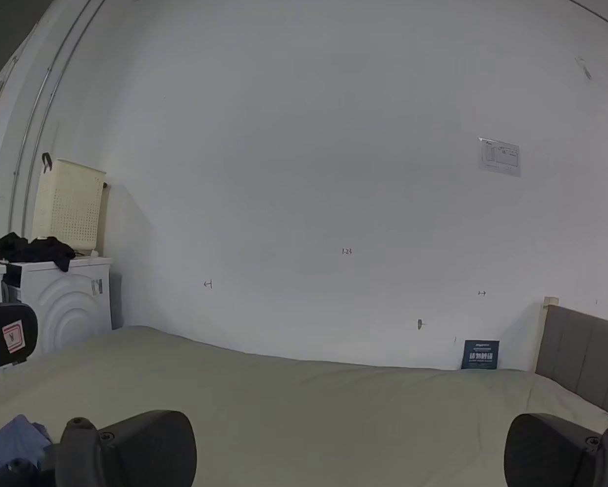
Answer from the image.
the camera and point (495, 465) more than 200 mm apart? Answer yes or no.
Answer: Yes.
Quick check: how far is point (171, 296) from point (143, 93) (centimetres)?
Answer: About 129 cm.
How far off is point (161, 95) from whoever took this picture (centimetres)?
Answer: About 144 cm.
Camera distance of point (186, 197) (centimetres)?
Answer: About 134 cm.
